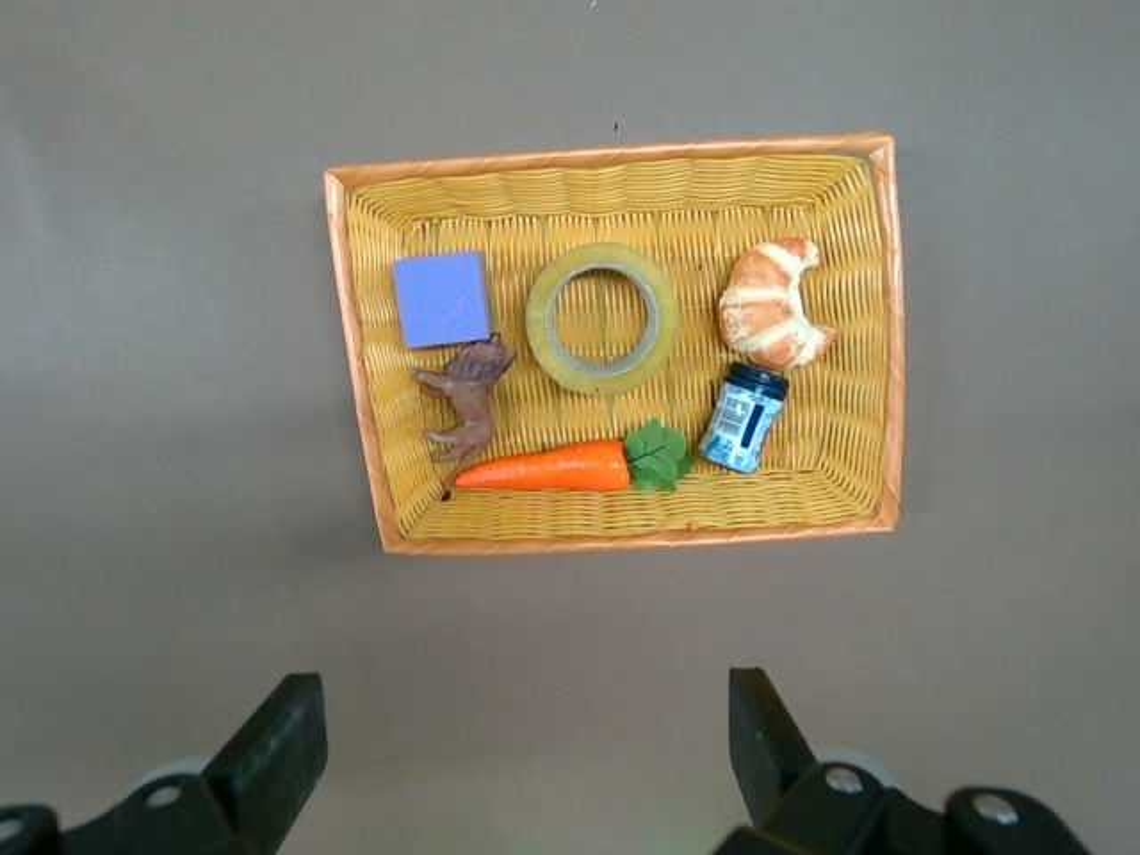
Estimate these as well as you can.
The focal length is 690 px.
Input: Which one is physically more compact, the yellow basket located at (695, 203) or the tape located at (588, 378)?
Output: The tape
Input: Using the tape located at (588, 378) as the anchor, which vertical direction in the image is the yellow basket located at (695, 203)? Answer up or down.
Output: Up
